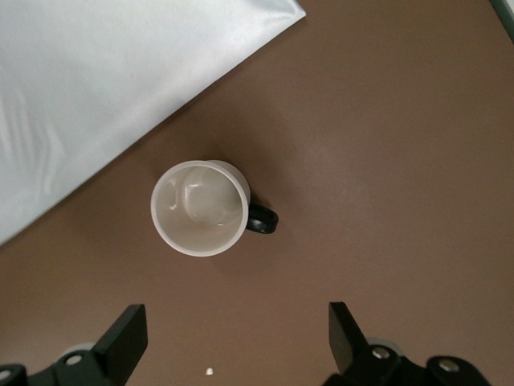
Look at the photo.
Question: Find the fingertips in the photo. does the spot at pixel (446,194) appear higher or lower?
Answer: higher

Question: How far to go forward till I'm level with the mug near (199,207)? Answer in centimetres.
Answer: 22.5

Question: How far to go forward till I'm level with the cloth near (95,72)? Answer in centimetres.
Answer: 22.9

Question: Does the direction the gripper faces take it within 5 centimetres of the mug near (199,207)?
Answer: no

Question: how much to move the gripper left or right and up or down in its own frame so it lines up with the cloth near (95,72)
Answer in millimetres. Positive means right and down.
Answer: (-182, -180)

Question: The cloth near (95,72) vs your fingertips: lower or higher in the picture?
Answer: higher

